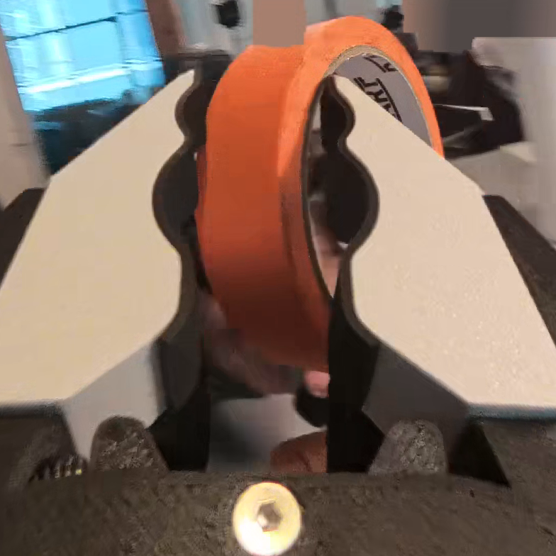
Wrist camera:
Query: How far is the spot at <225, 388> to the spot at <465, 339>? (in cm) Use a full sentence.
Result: The segment joining the spot at <225, 388> and the spot at <465, 339> has a length of 29.3 centimetres.
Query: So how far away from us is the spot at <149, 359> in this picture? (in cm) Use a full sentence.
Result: Relative to the camera, the spot at <149, 359> sits at a depth of 7.4 centimetres.
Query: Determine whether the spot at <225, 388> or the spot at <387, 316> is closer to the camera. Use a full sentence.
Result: Of the spot at <225, 388> and the spot at <387, 316>, nearest the camera position is the spot at <387, 316>.
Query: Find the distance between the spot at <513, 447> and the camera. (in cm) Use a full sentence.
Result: The depth of the spot at <513, 447> is 6.7 centimetres.
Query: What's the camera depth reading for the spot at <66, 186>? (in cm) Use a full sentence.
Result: Along the camera's viewing axis, the spot at <66, 186> is 9.3 centimetres out.
